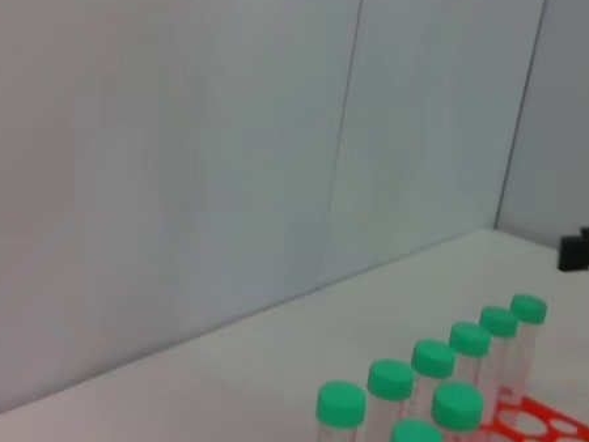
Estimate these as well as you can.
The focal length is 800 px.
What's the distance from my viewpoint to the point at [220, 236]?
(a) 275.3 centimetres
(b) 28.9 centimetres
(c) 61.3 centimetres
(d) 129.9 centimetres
(c)
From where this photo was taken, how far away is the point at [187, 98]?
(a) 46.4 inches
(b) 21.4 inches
(b)
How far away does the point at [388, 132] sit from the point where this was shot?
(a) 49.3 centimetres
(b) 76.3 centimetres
(b)
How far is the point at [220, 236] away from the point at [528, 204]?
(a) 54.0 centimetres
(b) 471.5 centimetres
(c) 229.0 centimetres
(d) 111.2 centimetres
(a)
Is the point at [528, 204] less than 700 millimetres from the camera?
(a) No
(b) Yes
(a)
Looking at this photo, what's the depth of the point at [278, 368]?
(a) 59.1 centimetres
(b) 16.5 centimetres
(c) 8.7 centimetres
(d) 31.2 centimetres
(a)
